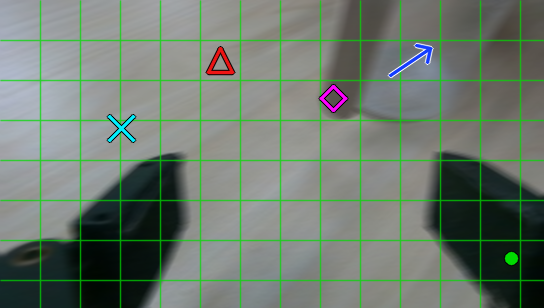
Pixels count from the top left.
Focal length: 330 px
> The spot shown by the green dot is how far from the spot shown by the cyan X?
around 17.0 cm
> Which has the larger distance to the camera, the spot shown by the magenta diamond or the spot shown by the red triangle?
the spot shown by the red triangle
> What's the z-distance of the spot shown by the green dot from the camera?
around 6.5 cm
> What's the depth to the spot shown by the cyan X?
around 17.4 cm
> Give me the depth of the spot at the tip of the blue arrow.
around 14.8 cm
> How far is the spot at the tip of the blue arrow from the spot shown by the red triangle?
around 12.6 cm
